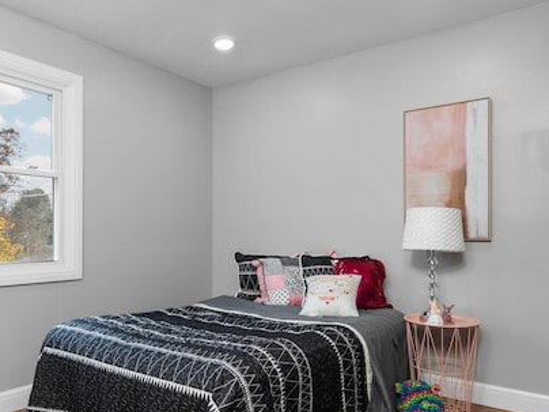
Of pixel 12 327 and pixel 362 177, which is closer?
pixel 12 327

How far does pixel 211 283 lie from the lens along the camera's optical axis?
14.5ft

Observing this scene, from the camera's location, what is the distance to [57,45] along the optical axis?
3.21 meters

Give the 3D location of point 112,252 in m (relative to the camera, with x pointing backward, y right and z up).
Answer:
(-3.49, -1.23, -0.35)

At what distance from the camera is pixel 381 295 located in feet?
10.8

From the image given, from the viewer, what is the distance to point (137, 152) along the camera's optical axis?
3727mm

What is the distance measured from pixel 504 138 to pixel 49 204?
3061 mm

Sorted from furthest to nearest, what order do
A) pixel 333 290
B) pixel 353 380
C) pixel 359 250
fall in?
pixel 359 250 → pixel 333 290 → pixel 353 380

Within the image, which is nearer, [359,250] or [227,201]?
[359,250]

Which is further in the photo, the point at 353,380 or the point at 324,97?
the point at 324,97

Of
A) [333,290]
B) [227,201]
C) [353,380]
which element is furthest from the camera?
[227,201]

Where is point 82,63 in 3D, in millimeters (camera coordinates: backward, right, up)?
(-3355, -1371, 1008)

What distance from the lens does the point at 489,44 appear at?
3.19m

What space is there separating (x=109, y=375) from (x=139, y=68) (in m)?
2.55

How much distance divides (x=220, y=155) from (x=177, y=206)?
0.68 meters

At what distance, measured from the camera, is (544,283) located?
2.92 meters

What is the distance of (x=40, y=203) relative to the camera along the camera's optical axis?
10.5 feet

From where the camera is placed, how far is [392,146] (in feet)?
11.5

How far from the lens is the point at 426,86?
134 inches

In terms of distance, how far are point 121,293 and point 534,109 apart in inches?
121

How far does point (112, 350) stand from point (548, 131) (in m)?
2.77

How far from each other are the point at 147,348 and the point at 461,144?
2.38m

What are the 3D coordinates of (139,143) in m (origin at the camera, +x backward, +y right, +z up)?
(-3.74, -1.08, 0.49)
